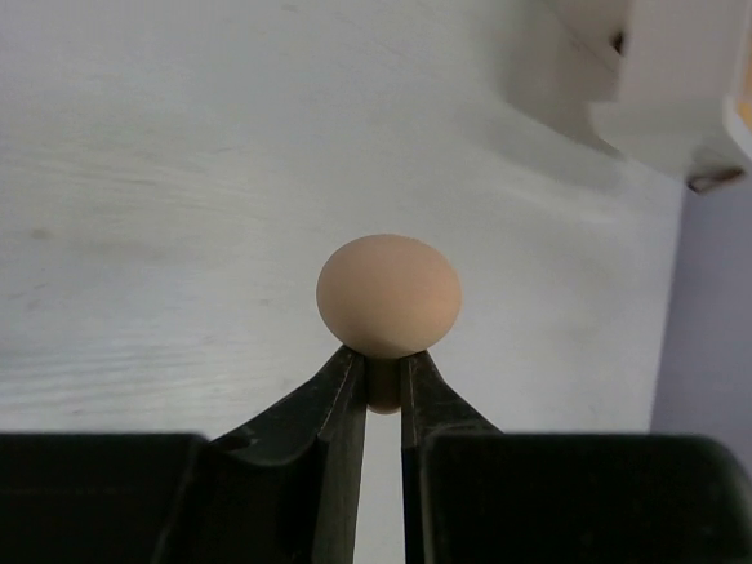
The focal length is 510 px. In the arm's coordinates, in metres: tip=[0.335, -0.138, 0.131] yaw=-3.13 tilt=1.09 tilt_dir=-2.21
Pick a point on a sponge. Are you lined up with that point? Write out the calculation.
Sponge: at (388, 296)
Where the gripper would land if lowered straight down: (199, 313)
Offset right in the image ≈ -0.017 m (measured parallel to the ground, though from here the point appears right of the landing spot)
Offset up in the image ≈ 0.018 m
Image right, in the arm's axes = (cos(yaw), sin(yaw)) = (cos(-3.13), sin(-3.13)) = (-1.000, -0.012)
Image up, in the arm's axes = (-sin(yaw), cos(yaw)) = (0.012, -1.000)
Move = offset right × image right + offset up × image up = -0.017 × (-1.000, -0.012) + 0.018 × (0.012, -1.000) = (0.017, -0.018) m
Target = tip + move = (0.335, -0.138) + (0.017, -0.018) = (0.352, -0.156) m
Length of the move = √(0.017² + (-0.018)²) = 0.025 m
Lined up (within 0.02 m)? 0.025 ≥ 0.02, so no
